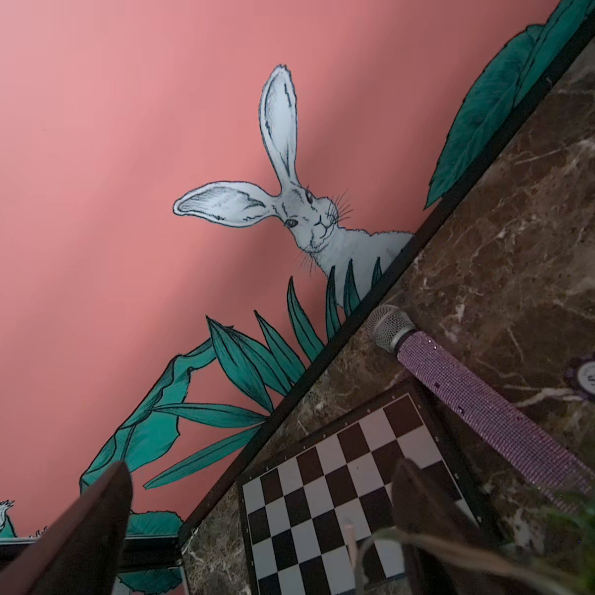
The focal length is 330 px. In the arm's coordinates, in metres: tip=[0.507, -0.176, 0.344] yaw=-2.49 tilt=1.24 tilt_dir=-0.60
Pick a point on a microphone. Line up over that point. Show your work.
Microphone: at (548, 465)
Where the gripper would land: (519, 528)
Gap right in the image ≈ 0.042 m
Gap up in the image ≈ 0.035 m
Image right, in the arm's axes = (cos(yaw), sin(yaw)) = (cos(-2.49), sin(-2.49)) = (-0.795, -0.606)
Image up, in the arm's axes = (-sin(yaw), cos(yaw)) = (0.606, -0.795)
Move = gap right × image right + gap up × image up = 0.042 × (-0.795, -0.606) + 0.035 × (0.606, -0.795) = (-0.012, -0.053) m
Goal = tip + move = (0.507, -0.176) + (-0.012, -0.053) = (0.495, -0.229) m
Length of the move = √((-0.012)² + (-0.053)²) = 0.054 m
Lined up to begin with (within 0.02 m)? 0.054 ≥ 0.02, so no
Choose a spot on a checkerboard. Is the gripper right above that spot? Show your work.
Checkerboard: at (323, 486)
Where the gripper would land: (519, 528)
Gap right in the image ≈ -0.171 m
Gap up in the image ≈ 0.043 m
Image right, in the arm's axes = (cos(yaw), sin(yaw)) = (cos(-2.49), sin(-2.49)) = (-0.795, -0.606)
Image up, in the arm's axes = (-sin(yaw), cos(yaw)) = (0.606, -0.795)
Move = gap right × image right + gap up × image up = -0.171 × (-0.795, -0.606) + 0.043 × (0.606, -0.795) = (0.162, 0.069) m
Goal = tip + move = (0.507, -0.176) + (0.162, 0.069) = (0.669, -0.107) m
Length of the move = √(0.162² + 0.069²) = 0.176 m
Lined up (within 0.02 m)? 0.176 ≥ 0.02, so no
